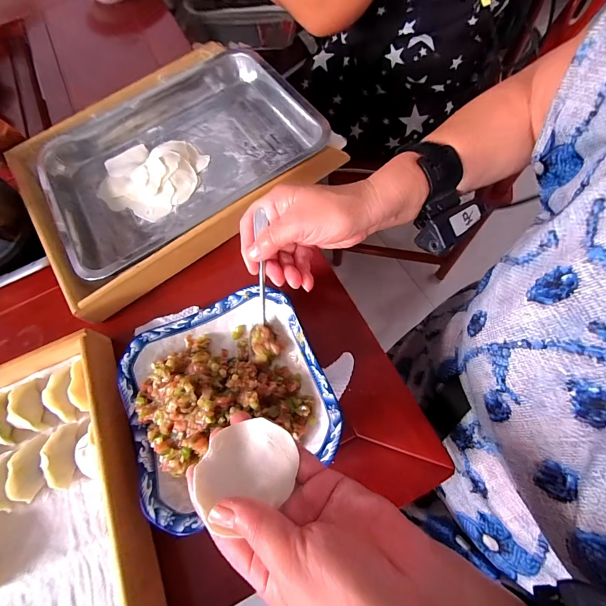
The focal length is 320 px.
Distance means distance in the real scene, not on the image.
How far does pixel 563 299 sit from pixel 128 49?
32.68 inches

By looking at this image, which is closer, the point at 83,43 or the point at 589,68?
the point at 589,68

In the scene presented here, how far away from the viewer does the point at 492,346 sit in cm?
23.0

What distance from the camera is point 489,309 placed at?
240 mm

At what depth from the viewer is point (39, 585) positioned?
0.28m

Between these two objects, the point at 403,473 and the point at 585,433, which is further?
the point at 403,473

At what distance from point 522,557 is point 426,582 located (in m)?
0.23

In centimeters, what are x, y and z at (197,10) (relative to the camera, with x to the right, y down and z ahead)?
(-32.3, -89.8, 97.2)

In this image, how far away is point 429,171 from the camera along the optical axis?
0.28 meters

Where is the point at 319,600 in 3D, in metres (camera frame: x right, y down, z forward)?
(0.008, 0.137, 0.145)

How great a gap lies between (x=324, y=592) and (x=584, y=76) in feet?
1.11

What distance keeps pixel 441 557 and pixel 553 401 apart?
0.12m

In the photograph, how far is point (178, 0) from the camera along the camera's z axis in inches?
40.48

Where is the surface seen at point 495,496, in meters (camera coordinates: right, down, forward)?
(0.177, 0.178, 0.290)

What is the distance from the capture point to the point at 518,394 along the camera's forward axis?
218mm

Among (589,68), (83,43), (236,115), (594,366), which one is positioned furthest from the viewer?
(83,43)

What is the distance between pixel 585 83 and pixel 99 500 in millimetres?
509

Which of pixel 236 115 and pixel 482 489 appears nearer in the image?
pixel 482 489

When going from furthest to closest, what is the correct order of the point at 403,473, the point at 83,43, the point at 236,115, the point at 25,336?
the point at 83,43 → the point at 236,115 → the point at 25,336 → the point at 403,473

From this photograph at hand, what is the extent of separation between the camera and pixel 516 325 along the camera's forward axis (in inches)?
8.35

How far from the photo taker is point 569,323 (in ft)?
0.62

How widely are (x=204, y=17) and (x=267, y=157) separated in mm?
950

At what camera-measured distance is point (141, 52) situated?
2.019ft
